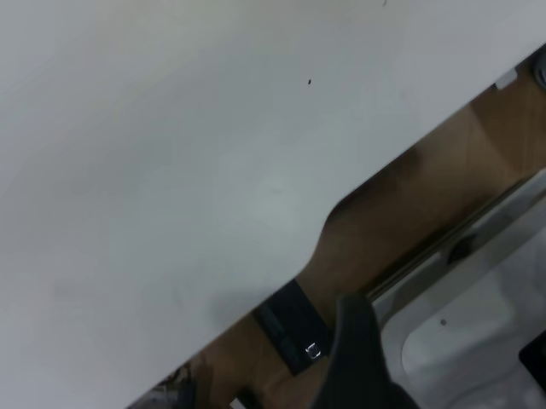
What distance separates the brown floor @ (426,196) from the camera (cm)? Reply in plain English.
From the lens, the brown floor @ (426,196) is about 106.1 cm away.
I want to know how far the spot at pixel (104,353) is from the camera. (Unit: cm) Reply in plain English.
From the viewpoint of this photo, the spot at pixel (104,353) is 39.0 cm away.
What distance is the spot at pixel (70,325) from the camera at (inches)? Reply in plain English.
The distance between the lens and the spot at pixel (70,325) is 15.4 in.
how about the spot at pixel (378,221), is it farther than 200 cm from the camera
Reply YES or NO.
NO
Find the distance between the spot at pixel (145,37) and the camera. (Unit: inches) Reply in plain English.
The z-distance from the camera to the spot at pixel (145,37) is 16.3 in.
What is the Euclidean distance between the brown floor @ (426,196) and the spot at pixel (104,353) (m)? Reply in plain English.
A straight line from the brown floor @ (426,196) to the spot at pixel (104,353) would be 0.807 m long.
